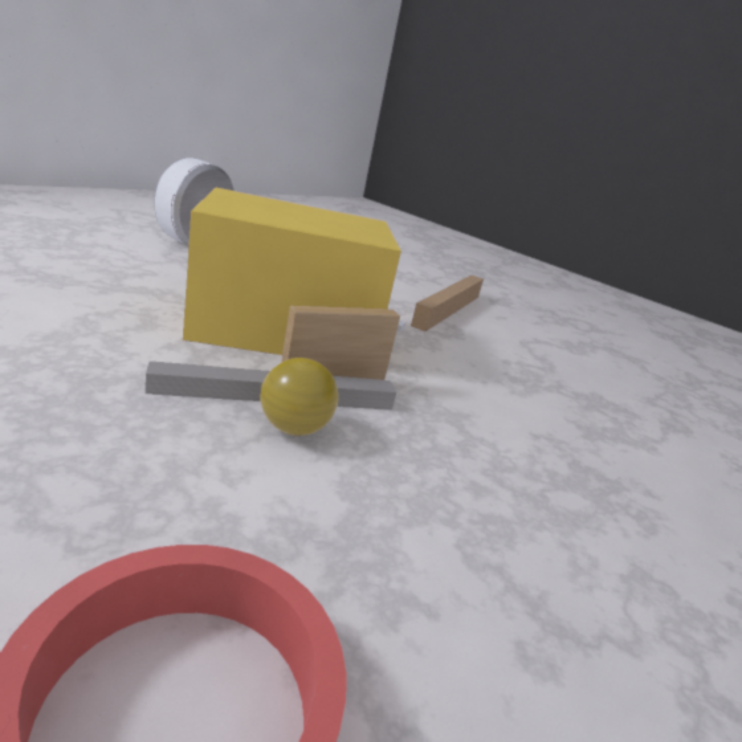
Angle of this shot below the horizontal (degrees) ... 25
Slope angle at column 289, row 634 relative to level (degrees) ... 90
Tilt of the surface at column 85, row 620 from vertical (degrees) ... 0
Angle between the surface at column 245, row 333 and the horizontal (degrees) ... 90
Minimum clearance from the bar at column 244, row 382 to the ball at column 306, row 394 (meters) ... 0.008
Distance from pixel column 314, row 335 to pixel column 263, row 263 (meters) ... 0.065
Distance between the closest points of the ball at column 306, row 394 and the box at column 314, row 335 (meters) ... 0.023
